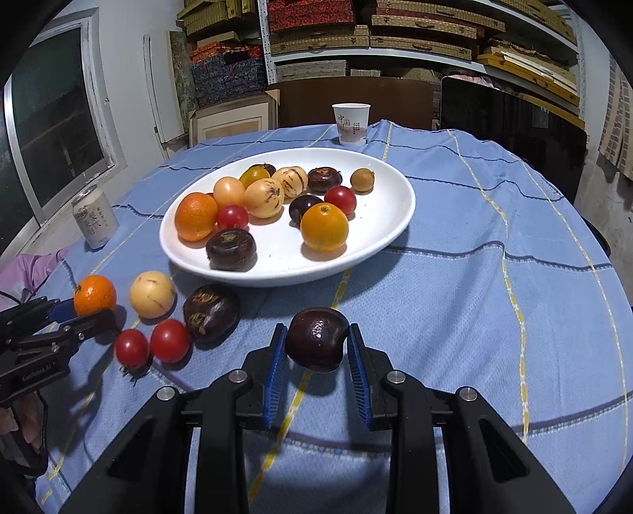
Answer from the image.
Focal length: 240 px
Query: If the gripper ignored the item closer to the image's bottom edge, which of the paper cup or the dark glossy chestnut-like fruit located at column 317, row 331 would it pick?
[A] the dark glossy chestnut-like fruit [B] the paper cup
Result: B
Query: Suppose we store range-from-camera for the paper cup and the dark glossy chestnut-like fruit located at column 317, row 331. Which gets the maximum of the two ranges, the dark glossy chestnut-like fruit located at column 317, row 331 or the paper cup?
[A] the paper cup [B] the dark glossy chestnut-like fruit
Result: A
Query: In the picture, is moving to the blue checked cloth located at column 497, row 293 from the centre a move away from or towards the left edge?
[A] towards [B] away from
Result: B
